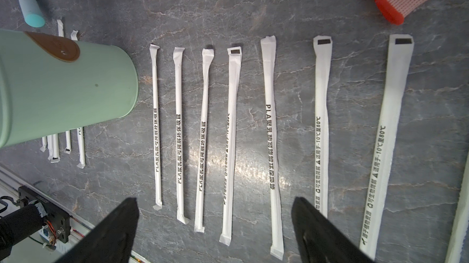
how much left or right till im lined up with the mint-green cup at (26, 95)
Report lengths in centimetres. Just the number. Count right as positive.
-16.0
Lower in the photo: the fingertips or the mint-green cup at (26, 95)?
the fingertips
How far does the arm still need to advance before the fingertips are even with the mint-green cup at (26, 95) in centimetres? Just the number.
7.8
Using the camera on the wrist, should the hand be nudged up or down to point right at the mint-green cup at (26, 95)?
up
